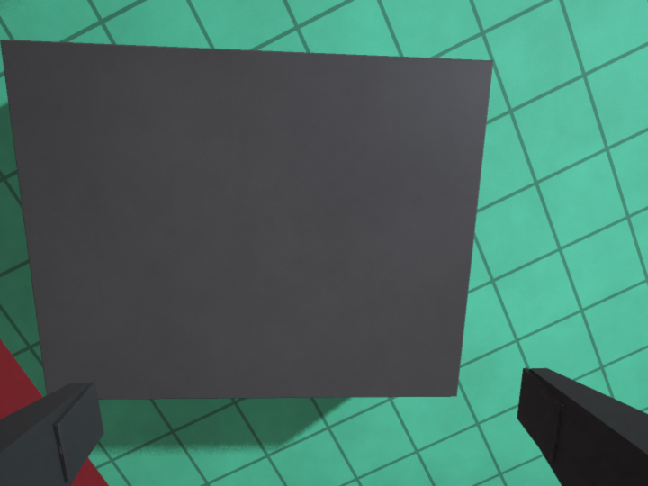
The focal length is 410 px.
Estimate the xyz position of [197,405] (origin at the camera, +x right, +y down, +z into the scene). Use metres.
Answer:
(-0.095, 0.121, 0.308)

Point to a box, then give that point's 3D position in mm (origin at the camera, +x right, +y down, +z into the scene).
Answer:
(247,218), at (-39, -13, 213)

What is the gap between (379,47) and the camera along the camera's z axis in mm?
261

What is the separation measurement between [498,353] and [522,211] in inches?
4.28

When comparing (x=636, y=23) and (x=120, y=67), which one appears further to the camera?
(x=636, y=23)

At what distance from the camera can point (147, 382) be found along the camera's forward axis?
230 millimetres

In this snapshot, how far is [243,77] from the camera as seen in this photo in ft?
0.651

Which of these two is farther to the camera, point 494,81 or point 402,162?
point 494,81

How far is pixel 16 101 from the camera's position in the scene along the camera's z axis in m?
0.195

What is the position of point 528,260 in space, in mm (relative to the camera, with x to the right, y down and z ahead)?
(148, 13, 298)

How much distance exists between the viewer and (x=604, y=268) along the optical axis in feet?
0.992

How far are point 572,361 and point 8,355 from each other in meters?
1.536

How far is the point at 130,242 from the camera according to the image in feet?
0.698

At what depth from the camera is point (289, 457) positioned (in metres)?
0.322

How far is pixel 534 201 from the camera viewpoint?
28.8 cm

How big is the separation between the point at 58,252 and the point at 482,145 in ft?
0.737

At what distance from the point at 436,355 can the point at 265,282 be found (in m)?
0.106

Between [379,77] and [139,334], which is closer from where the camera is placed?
[379,77]
